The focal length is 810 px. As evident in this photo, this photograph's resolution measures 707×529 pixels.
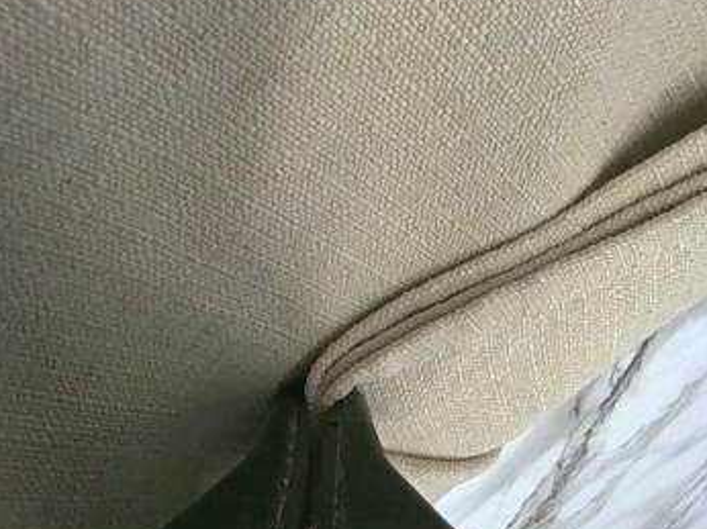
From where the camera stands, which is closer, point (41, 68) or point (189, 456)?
point (41, 68)

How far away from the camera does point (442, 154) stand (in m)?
0.121

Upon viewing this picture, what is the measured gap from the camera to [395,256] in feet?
0.430

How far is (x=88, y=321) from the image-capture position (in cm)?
10.9

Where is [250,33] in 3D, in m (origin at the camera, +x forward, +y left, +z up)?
(0.093, 0.012, 0.026)

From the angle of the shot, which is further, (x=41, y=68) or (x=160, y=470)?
(x=160, y=470)

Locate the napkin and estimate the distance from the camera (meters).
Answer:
(109, 92), 0.090 meters

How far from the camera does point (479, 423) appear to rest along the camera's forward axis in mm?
171

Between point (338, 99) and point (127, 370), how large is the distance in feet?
0.166

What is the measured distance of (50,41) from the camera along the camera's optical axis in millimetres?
84

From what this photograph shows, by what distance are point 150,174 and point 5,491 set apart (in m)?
0.060

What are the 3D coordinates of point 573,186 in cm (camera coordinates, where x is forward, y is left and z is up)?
(14.1, -3.8, 1.3)

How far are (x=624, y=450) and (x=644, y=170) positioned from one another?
0.159 metres

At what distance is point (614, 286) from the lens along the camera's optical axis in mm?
157

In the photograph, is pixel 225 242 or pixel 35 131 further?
pixel 225 242

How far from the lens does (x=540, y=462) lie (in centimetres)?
24.2

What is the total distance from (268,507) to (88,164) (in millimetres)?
45

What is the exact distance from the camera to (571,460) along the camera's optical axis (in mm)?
253
